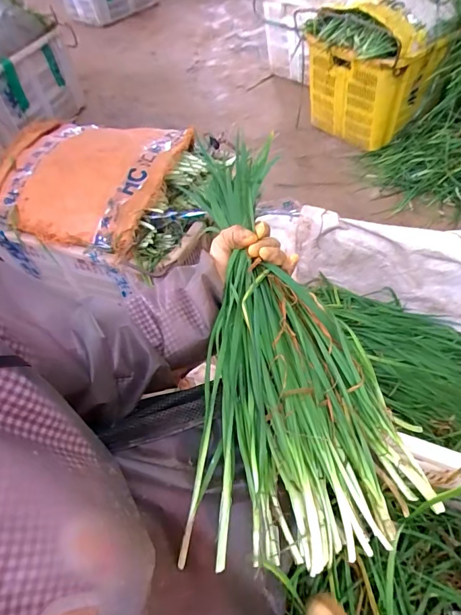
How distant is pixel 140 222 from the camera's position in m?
0.858

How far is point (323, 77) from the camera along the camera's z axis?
1441 mm

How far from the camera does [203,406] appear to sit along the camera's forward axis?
1.420 ft

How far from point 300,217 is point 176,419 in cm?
57.9

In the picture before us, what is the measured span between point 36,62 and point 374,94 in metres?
1.272

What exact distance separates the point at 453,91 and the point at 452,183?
298mm

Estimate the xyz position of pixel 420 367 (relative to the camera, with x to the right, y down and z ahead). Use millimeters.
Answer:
(405, 131, 777)

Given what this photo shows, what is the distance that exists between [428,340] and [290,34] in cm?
146.4

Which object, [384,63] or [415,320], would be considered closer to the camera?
[415,320]

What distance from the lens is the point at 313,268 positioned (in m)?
0.928

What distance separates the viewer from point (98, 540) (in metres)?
0.247

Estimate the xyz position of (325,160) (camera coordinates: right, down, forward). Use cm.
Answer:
(37.5, -55.9, 151.0)

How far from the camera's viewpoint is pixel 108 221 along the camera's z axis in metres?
0.851

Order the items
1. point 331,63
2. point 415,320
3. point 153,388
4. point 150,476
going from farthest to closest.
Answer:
point 331,63 > point 415,320 > point 153,388 > point 150,476

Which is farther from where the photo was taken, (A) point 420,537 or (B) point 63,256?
(B) point 63,256

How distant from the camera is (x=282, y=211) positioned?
0.880 meters

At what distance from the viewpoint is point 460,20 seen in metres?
1.239

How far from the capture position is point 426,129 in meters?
1.376

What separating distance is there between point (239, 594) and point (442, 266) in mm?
690

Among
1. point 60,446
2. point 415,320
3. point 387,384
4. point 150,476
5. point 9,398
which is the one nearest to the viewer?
point 9,398

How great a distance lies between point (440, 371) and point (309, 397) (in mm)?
544

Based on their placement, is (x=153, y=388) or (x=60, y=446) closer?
(x=60, y=446)

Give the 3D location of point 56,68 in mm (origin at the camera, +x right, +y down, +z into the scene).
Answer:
(-713, -977, 1719)
